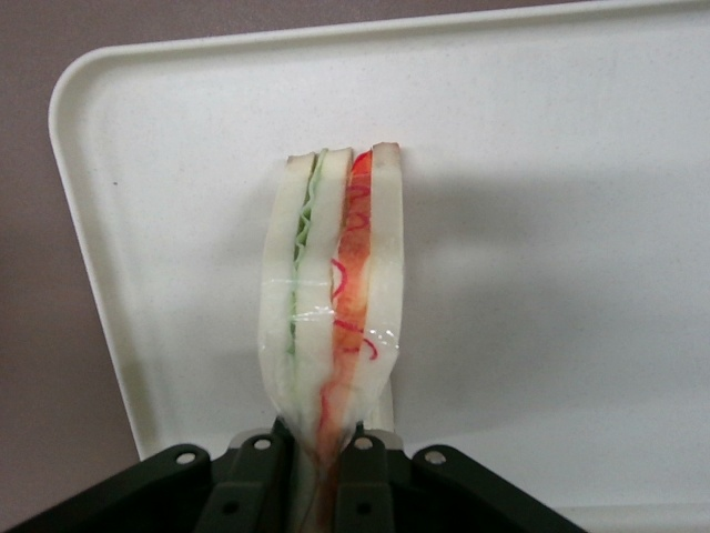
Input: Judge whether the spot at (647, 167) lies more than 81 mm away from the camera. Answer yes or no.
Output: yes
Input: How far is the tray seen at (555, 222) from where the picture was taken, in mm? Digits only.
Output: 192
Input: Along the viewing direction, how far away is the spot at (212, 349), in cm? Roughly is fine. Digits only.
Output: 22
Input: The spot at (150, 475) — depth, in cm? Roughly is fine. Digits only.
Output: 10
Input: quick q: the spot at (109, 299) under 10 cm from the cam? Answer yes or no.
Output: no
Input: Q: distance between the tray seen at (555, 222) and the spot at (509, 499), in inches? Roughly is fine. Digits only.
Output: 5
